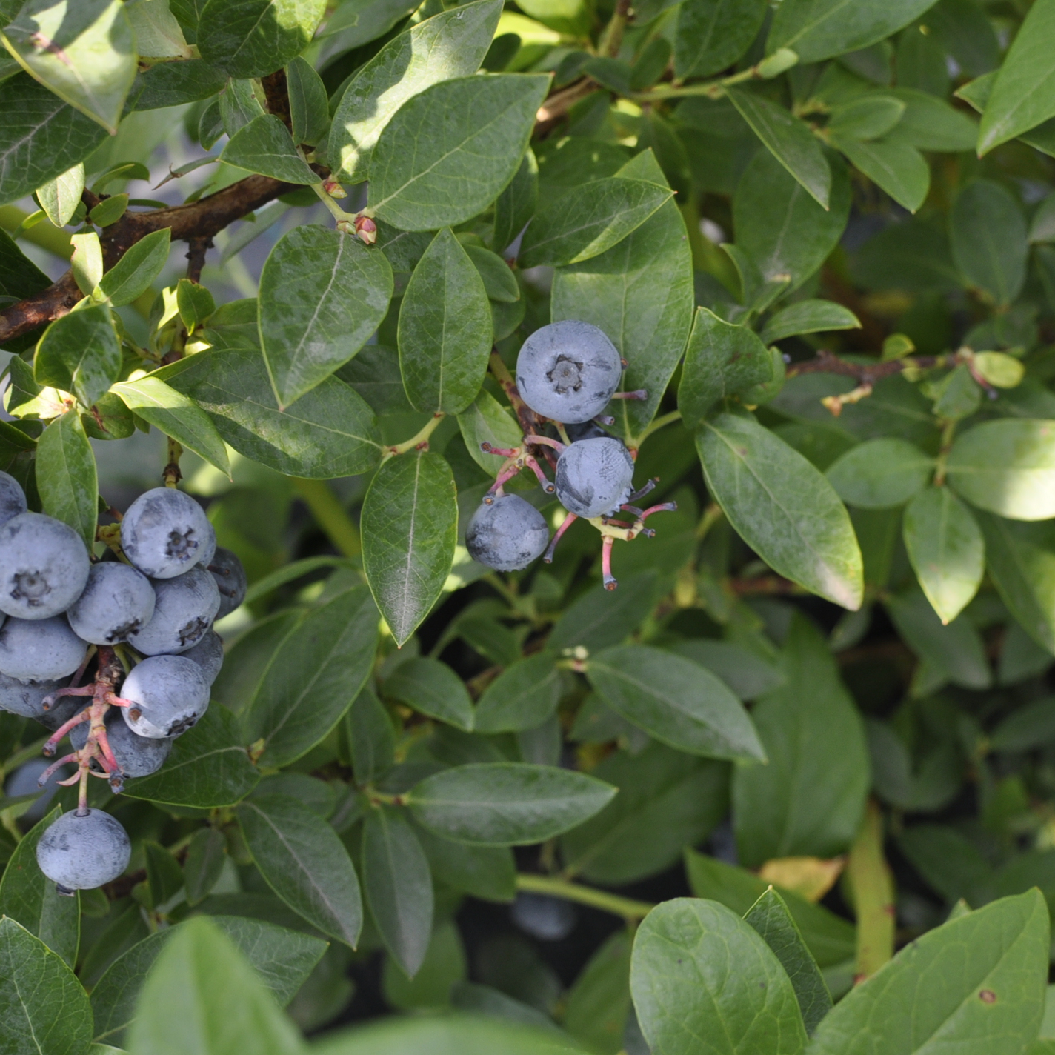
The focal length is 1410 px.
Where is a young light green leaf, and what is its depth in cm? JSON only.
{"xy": [506, 803], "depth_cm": 24.6}
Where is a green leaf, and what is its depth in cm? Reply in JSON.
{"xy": [635, 309], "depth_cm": 21.3}
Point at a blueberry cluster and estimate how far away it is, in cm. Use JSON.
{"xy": [82, 631], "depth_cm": 18.2}
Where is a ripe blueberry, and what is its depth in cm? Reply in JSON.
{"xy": [33, 566], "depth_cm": 17.6}
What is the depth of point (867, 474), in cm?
26.8
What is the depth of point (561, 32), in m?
0.27
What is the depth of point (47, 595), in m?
0.18
